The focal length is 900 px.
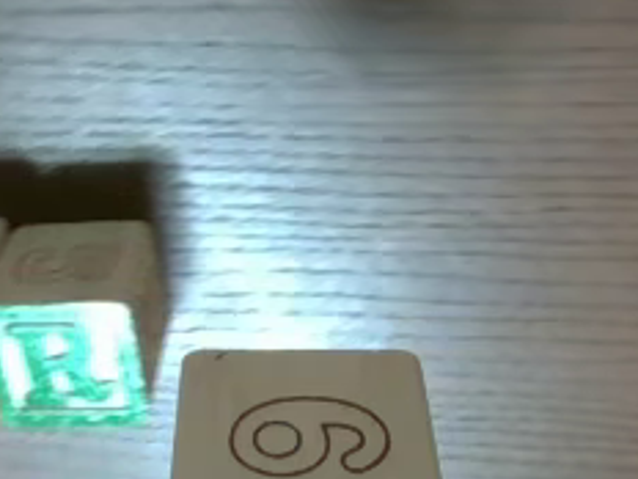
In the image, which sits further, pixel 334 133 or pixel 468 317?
pixel 468 317

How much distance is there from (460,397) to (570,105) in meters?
0.073

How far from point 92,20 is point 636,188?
0.110 m

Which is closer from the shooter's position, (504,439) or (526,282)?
(526,282)

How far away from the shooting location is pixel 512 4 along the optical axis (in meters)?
0.162

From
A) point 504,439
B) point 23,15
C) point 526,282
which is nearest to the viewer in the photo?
point 23,15

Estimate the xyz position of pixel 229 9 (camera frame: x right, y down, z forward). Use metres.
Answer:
(-0.016, -0.041, 0.162)

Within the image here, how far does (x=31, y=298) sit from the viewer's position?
16.2 cm

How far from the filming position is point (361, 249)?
18.8cm

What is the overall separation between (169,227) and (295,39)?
48 mm

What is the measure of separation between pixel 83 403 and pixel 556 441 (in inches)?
4.43

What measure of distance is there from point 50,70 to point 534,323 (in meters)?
0.114

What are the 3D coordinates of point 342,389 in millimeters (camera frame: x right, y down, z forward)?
(3, 18, 107)

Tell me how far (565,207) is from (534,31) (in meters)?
0.038

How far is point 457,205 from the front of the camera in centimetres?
18.2

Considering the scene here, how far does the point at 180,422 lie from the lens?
4.02 inches

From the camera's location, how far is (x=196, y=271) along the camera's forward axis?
191 millimetres

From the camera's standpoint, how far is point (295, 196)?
18.2 centimetres

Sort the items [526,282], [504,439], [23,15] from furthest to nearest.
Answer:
[504,439] → [526,282] → [23,15]

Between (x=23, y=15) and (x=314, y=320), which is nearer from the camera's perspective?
(x=23, y=15)

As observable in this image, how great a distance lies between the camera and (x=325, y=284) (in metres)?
0.192

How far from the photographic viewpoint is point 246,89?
17.0 cm

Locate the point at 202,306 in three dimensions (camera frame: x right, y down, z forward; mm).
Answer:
(-26, 15, 196)
